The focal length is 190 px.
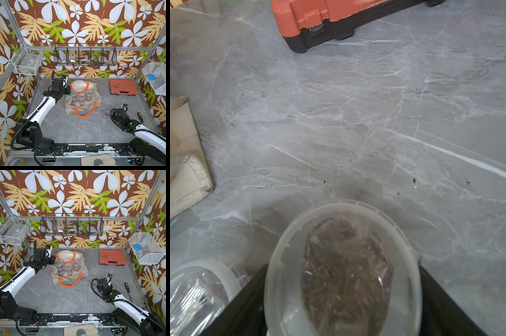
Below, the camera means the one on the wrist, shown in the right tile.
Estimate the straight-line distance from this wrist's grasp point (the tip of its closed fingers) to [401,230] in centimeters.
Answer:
8.3

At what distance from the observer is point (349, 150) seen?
19.3 centimetres

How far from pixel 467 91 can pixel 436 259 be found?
0.155 metres

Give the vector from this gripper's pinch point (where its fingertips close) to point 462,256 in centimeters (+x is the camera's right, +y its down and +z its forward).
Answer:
(9.5, 1.4, 5.0)

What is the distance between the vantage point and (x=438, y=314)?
0.065m

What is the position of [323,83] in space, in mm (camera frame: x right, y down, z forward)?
(-17, -95, 228)

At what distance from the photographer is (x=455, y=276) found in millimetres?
142

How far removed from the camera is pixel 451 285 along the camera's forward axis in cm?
14.1

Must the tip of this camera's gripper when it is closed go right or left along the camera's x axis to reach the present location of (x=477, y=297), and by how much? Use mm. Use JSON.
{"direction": "right", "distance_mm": 99}

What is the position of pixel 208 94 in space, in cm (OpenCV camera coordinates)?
(-17.7, -9.5, 26.1)

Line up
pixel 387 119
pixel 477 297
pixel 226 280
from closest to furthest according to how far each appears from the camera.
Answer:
pixel 226 280 < pixel 477 297 < pixel 387 119

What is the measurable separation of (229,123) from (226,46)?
13.6cm

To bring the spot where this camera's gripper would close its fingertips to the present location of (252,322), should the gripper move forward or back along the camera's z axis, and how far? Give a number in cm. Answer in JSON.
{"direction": "back", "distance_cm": 1.9}

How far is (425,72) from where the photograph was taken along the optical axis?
0.206 metres

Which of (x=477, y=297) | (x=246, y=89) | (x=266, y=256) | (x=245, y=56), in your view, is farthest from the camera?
(x=245, y=56)

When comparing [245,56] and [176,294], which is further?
[245,56]

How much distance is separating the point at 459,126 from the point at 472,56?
0.275ft

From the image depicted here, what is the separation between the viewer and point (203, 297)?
11.4 cm

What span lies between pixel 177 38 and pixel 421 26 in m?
0.387

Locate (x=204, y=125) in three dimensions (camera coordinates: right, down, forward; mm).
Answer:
(-172, -51, 243)

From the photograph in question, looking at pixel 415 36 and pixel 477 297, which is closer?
pixel 477 297

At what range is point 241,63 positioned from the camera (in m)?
0.269

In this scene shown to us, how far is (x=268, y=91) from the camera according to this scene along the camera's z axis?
24.1 cm

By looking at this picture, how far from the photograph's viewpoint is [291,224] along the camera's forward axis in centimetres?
18.0

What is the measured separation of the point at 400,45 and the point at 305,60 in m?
0.120

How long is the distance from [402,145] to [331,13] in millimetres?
160
